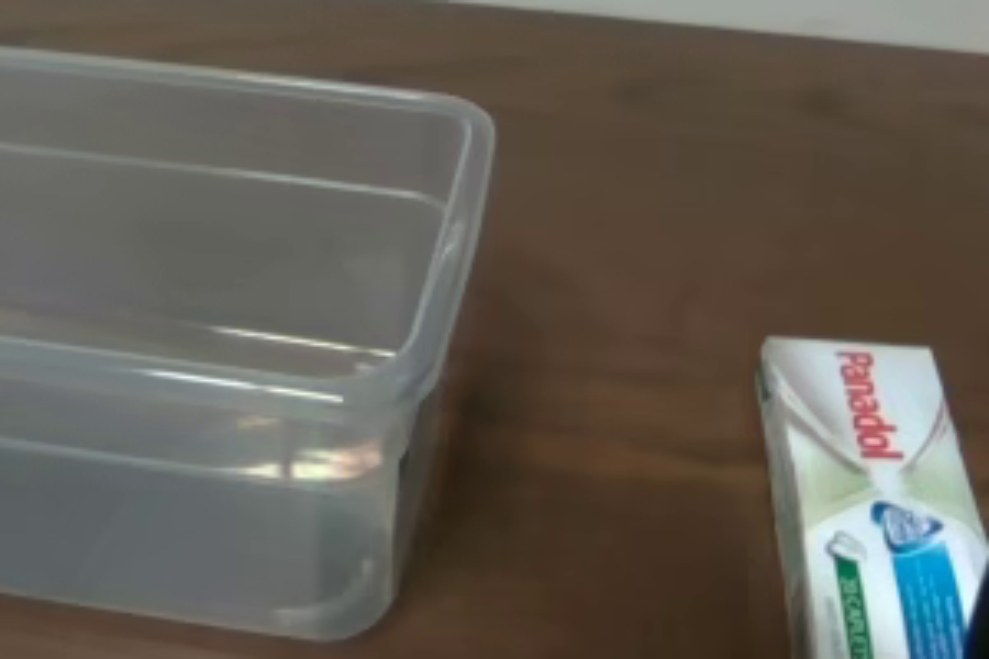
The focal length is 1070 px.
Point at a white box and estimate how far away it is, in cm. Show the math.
Location: (885, 551)
Endpoints: (783, 554), (979, 528)
Size in pixels = sqrt((979 - 783)^2 + (554 - 528)^2) = 198 px
True size ≈ 5.0 cm
Distance from the camera = focal length * true size / size in pixels = 1070 * 5.0 / 198 = 27.0 cm
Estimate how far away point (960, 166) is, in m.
0.49
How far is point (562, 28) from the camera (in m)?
0.60
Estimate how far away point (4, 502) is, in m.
0.26
